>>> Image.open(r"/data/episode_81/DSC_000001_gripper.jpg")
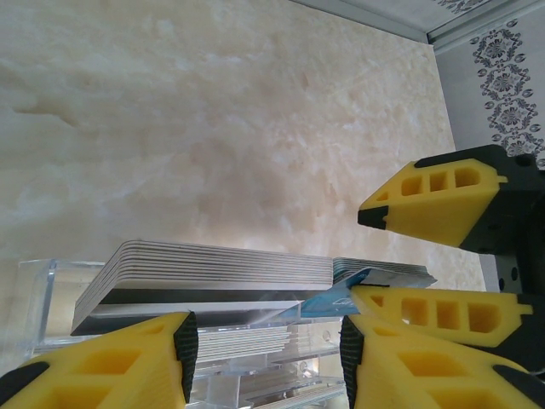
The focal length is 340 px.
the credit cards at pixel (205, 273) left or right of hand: Left
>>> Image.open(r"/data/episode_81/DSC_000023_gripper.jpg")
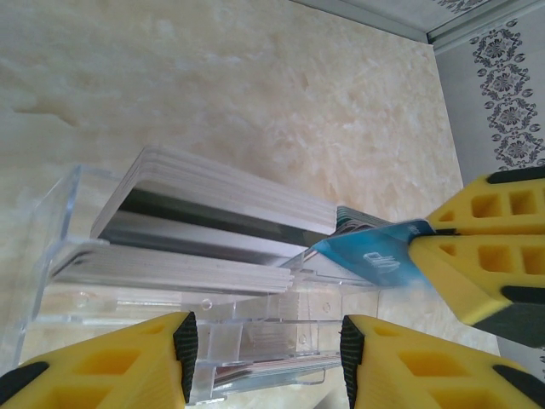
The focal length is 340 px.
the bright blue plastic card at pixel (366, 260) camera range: 16.7 cm
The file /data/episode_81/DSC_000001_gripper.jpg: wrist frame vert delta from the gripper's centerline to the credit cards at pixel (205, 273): 1.0 cm up
